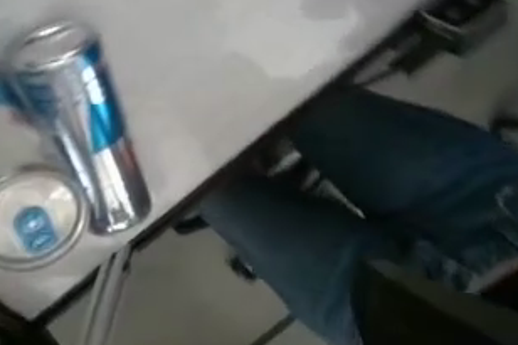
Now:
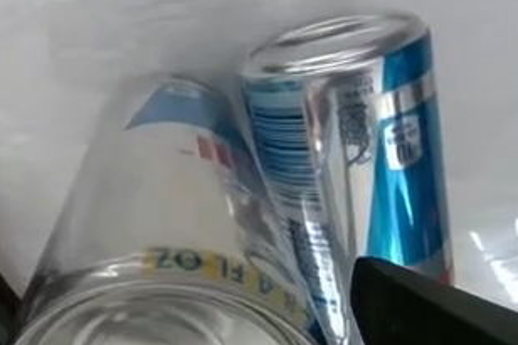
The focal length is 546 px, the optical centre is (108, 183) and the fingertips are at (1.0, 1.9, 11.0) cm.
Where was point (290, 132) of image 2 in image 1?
[45, 94]
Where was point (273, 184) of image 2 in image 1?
[42, 120]
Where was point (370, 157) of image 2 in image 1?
[84, 100]
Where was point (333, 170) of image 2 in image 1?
[68, 109]
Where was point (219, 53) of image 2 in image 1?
out of view
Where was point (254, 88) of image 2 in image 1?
[22, 73]
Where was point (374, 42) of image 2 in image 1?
[75, 47]
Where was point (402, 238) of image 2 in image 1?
[104, 135]
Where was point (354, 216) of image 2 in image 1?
[82, 129]
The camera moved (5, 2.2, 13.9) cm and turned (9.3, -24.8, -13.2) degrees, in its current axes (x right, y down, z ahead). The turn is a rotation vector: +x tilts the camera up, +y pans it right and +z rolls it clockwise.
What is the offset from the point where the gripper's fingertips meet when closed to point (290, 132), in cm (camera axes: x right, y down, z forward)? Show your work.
In image 1: (45, 94)
Lens distortion: small
With the camera's turn undone = (45, 94) rotated by (-9.3, 24.8, 13.2) degrees = (298, 198)
Parallax in y = 198 - 132 = 66 px
Pixels from centre = 198 - 183 = 15 px
Depth = (focal length * move down - pixels from centre * move ahead) / parallax = (546 * 2.2 - 15 * 13.9) / 66 = (1201.2 - 208.5) / 66 = 992.7 / 66 = 15.0 cm
Right of the camera = (x - centre x) * depth / focal length = (290 - 108) * 15.0 / 546 = 5.0 cm
Down from the camera = (y - centre y) * depth / focal length = (132 - 183) * 15.0 / 546 = -1.4 cm
From the fingertips = (right, down, depth) - fingertips = (5.0, -1.4, 15.0) - (1.0, 1.9, 11.0) = (4.0, -3.3, 4.0) cm
Between the fingers? no
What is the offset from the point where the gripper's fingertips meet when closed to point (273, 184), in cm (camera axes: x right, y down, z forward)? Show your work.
In image 1: (42, 120)
Lens distortion: small
With the camera's turn undone = (42, 120) rotated by (-9.3, 24.8, 13.2) degrees = (289, 223)
Parallax in y = 223 - 184 = 39 px
Pixels from centre = 223 - 183 = 40 px
Depth = (focal length * move down - pixels from centre * move ahead) / parallax = (546 * 2.2 - 40 * 13.9) / 39 = (1201.2 - 556) / 39 = 645.2 / 39 = 16.5 cm
Right of the camera = (x - centre x) * depth / focal length = (273 - 108) * 16.5 / 546 = 5.0 cm
Down from the camera = (y - centre y) * depth / focal length = (184 - 183) * 16.5 / 546 = 0.0 cm
From the fingertips = (right, down, depth) - fingertips = (5.0, 0.0, 16.5) - (1.0, 1.9, 11.0) = (4.0, -1.9, 5.5) cm
Between the fingers? no
